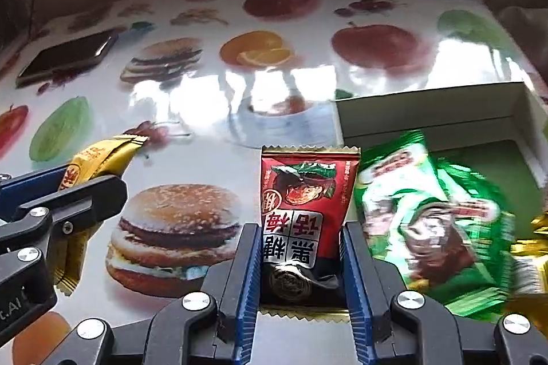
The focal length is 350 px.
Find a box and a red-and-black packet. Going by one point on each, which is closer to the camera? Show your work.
Box: pixel (497, 129), depth ≈ 23.3 cm
Red-and-black packet: pixel (306, 186), depth ≈ 12.3 cm
Depths: 12.3 < 23.3
Closer to the camera: red-and-black packet
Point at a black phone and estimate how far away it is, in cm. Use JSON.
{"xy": [81, 54], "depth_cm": 38.6}
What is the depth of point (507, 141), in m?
0.224
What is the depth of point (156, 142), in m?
0.270
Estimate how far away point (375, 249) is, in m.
0.159
